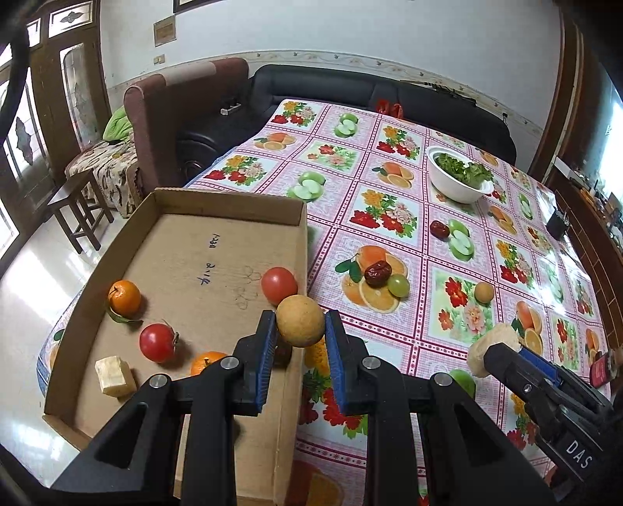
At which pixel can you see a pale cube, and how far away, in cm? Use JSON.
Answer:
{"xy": [115, 376], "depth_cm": 12.7}

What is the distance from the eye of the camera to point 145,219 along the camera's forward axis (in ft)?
0.849

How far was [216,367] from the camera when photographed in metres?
0.076

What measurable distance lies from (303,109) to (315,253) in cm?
40.9

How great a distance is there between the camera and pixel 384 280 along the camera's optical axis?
0.780 feet

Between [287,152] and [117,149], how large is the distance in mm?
1962

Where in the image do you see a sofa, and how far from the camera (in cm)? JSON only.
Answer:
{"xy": [351, 90], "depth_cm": 118.3}

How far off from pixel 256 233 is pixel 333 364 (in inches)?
8.46

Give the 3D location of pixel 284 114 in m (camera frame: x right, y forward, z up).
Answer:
(-0.036, 0.497, 0.332)

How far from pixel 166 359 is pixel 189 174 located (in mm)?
1414

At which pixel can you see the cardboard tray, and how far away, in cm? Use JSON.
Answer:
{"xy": [218, 202], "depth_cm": 27.9}

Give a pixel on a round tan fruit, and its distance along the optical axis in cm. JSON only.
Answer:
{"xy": [301, 320], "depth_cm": 11.2}

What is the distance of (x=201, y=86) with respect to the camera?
1.092 meters

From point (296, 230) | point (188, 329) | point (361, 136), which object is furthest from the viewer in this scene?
point (361, 136)

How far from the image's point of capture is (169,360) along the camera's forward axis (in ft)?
0.549

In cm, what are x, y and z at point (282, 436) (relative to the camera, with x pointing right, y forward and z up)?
(-1.2, 13.3, -12.7)

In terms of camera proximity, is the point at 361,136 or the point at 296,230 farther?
the point at 361,136

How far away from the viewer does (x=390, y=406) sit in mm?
57

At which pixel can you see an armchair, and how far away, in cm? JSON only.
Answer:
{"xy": [175, 117], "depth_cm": 104.3}

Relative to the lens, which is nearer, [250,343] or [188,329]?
[250,343]

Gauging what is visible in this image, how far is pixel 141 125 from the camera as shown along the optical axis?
90.6 cm

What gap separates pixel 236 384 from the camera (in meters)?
0.073

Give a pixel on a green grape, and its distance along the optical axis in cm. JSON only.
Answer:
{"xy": [399, 284], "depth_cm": 22.9}
